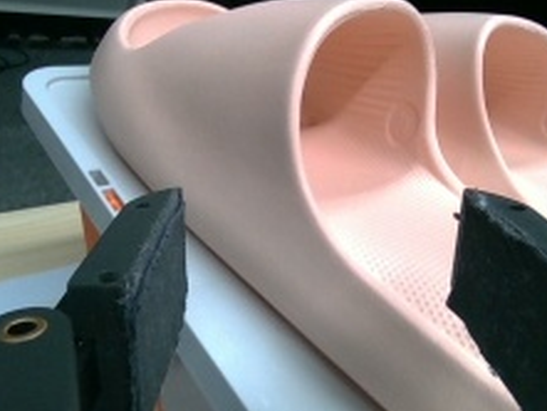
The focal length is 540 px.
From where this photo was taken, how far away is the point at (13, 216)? Its depth is about 43.6 cm.
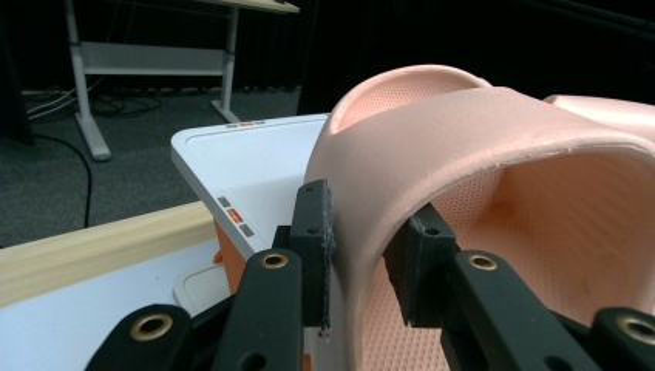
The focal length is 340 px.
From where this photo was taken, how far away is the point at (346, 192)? Its depth is about 9.6 cm.
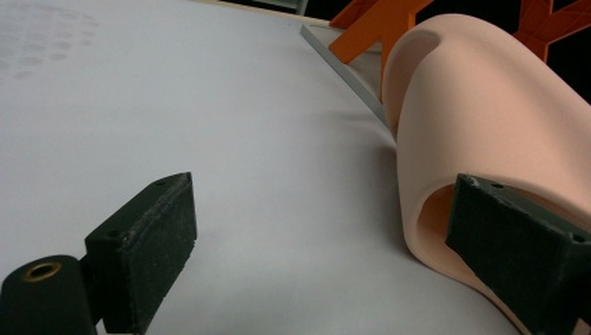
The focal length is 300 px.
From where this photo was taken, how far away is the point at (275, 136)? Its depth is about 21.9 cm.
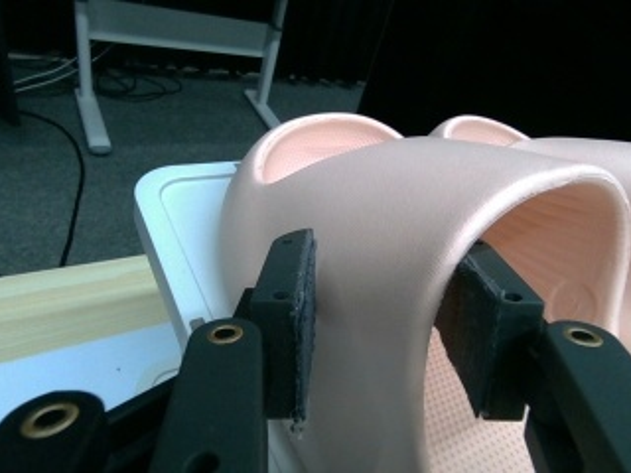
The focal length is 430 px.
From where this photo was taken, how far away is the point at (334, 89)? Its depth is about 254.6 cm.
